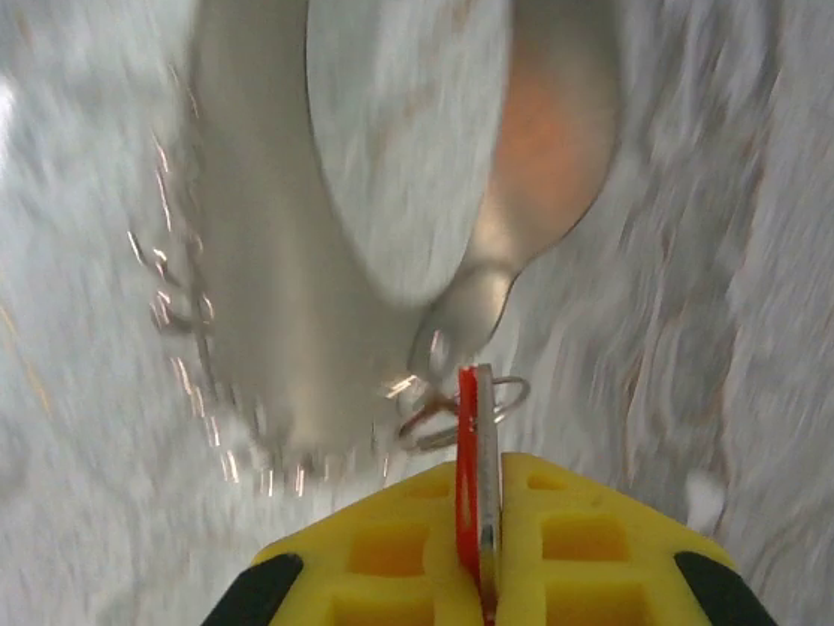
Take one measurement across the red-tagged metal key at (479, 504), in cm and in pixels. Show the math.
Actual span ≈ 2.5 cm
Opposite edges: (479, 365), (479, 592)
Apparent span = 592 - 365 = 227 px
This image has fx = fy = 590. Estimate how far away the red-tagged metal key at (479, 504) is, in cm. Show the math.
Distance = focal length · actual span / apparent span = 590 · 2.5 / 227 = 6.5 cm
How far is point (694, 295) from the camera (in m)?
0.214
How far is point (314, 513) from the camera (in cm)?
16.3
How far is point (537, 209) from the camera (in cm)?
19.5
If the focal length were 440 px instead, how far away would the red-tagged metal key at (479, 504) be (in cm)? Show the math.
Distance = focal length · actual span / apparent span = 440 · 2.5 / 227 = 4.8 cm
